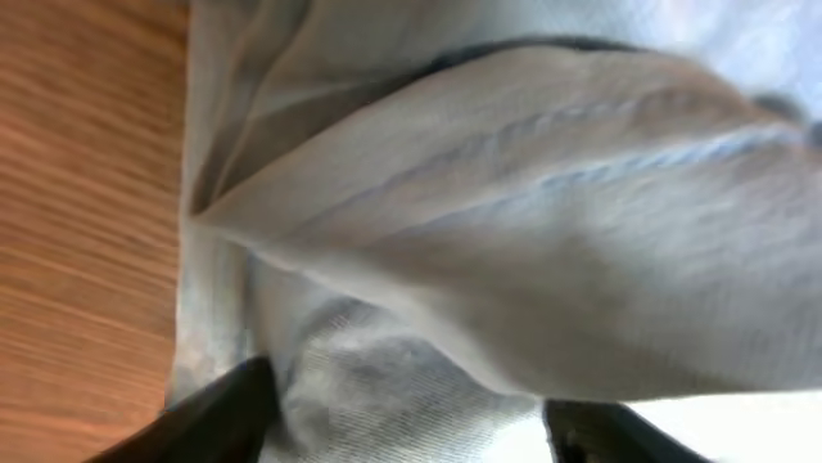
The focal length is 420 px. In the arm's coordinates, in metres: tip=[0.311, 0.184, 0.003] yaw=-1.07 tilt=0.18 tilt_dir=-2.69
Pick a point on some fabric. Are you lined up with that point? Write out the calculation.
Fabric: at (501, 233)
Where the gripper would land: (408, 380)
Offset right in the picture ≈ 0.017 m
Offset up in the picture ≈ 0.039 m
Picture right, in the arm's axes = (cos(yaw), sin(yaw)) = (cos(-1.07), sin(-1.07)) = (0.480, -0.877)
Picture up, in the arm's axes = (-sin(yaw), cos(yaw)) = (0.877, 0.480)
Move = offset right × picture right + offset up × picture up = 0.017 × (0.480, -0.877) + 0.039 × (0.877, 0.480) = (0.042, 0.004) m
Goal = tip + move = (0.311, 0.184) + (0.042, 0.004) = (0.353, 0.188) m
Length of the move = √(0.042² + 0.004²) = 0.042 m
Lined up (within 0.02 m)? 0.042 ≥ 0.02, so no
